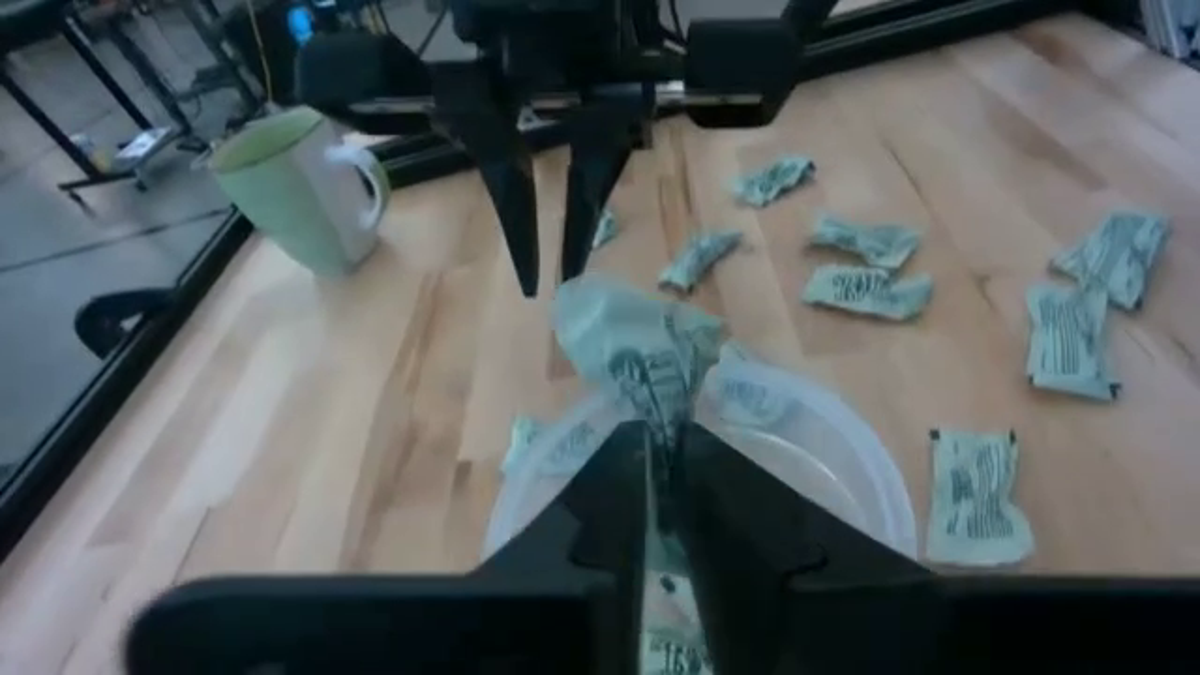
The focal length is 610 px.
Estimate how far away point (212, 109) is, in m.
3.661
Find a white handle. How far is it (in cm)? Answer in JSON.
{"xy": [351, 156], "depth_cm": 42.7}
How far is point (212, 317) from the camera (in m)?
0.474
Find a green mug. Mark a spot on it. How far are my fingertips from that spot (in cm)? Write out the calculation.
Where the fingertips would meet: pixel (661, 450), depth ≈ 11.0 cm
Green mug: pixel (285, 167), depth ≈ 40.1 cm
Forward = object depth - fingertip depth = 40.1 - 11.0 = 29.1 cm
Right of the fingertips ≈ -22.2 cm
Down from the fingertips ≈ -13.6 cm
Total distance = sqrt(forward^2 + right^2 + down^2) = sqrt(29.1^2 + (-22.2)^2 + (-13.6)^2) = 39.0 cm
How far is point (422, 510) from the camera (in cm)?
28.3
